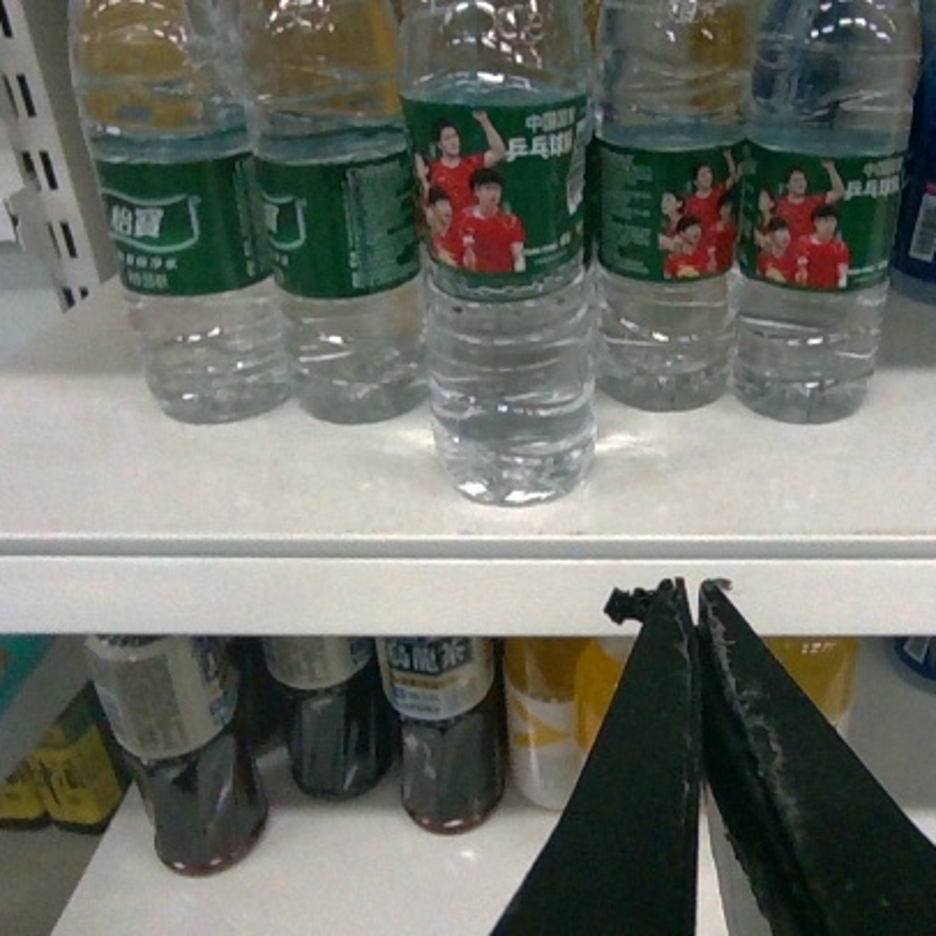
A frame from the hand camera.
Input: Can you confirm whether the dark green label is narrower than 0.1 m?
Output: yes
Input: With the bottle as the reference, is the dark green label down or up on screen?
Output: down
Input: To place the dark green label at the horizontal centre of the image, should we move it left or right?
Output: right
